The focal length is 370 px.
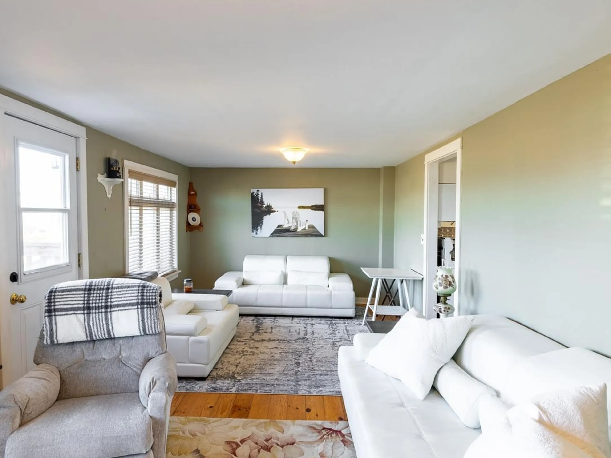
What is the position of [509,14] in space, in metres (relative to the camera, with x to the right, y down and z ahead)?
(0.78, -0.83, 1.49)

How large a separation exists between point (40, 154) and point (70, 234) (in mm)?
672

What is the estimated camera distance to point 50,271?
8.95 ft

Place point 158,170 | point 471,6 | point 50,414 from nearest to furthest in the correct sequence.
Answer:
1. point 471,6
2. point 50,414
3. point 158,170

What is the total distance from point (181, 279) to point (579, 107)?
522cm

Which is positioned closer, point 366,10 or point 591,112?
point 366,10

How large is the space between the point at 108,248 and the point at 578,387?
3694 millimetres

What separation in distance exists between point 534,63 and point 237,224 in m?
5.02

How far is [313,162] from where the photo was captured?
5.65 meters

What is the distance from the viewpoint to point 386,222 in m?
6.14

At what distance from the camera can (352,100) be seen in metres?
2.59

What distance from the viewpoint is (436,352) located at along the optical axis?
2.22m

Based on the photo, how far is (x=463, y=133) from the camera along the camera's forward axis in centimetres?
347

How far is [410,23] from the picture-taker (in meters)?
1.54

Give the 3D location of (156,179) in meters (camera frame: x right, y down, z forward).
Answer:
(-1.95, -0.64, 4.77)

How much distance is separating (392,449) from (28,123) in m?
3.03

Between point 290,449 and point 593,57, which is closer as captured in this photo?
point 593,57

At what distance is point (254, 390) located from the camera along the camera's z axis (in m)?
3.10

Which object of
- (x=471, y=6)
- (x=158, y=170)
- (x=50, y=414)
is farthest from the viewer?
(x=158, y=170)

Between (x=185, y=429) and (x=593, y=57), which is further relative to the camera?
(x=185, y=429)

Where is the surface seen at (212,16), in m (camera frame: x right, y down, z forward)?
(-0.37, -0.84, 1.47)

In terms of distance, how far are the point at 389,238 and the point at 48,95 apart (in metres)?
4.95

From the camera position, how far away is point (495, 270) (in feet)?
9.41
